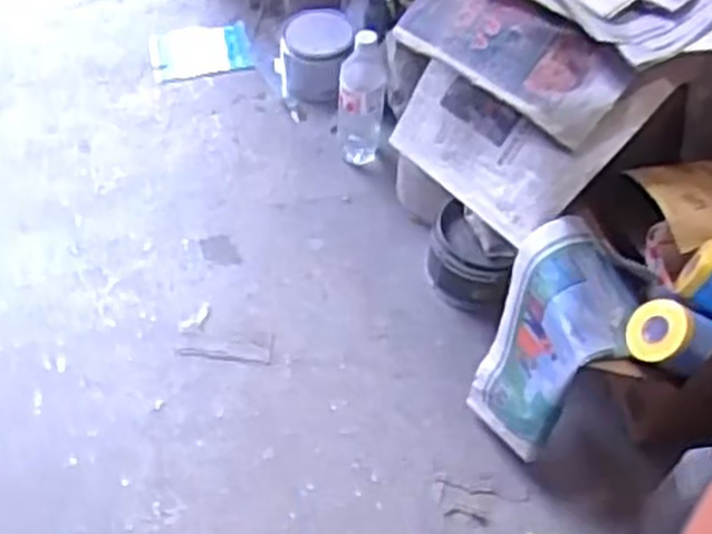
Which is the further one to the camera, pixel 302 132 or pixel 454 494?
pixel 302 132

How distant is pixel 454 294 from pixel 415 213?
0.629 ft

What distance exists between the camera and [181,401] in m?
1.161

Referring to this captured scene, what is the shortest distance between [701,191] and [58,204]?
0.923 m

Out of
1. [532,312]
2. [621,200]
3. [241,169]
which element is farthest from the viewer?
[241,169]

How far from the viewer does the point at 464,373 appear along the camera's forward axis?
1.200 meters

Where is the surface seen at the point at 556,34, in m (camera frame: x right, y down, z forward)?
(0.230, -0.265, 1.089)

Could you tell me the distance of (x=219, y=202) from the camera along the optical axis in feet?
4.623

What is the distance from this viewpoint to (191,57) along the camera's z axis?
1.683 meters

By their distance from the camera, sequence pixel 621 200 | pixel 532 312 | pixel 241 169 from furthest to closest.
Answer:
pixel 241 169
pixel 621 200
pixel 532 312

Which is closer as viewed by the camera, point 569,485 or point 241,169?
point 569,485

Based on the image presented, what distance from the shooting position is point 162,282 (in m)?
1.287

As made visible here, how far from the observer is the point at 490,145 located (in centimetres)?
110.0

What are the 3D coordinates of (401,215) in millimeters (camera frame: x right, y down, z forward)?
(68, -77, 1412)

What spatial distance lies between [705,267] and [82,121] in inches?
41.15

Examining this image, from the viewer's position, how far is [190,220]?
138.1 centimetres

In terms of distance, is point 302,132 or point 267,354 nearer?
point 267,354

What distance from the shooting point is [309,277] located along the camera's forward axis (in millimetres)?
1308

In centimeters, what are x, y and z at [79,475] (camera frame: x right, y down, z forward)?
(-36.6, 27.4, 107.4)

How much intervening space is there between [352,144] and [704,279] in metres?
0.622

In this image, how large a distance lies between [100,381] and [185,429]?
14.5 centimetres

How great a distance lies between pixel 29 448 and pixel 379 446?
474 millimetres

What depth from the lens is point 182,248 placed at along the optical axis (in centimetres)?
133.9
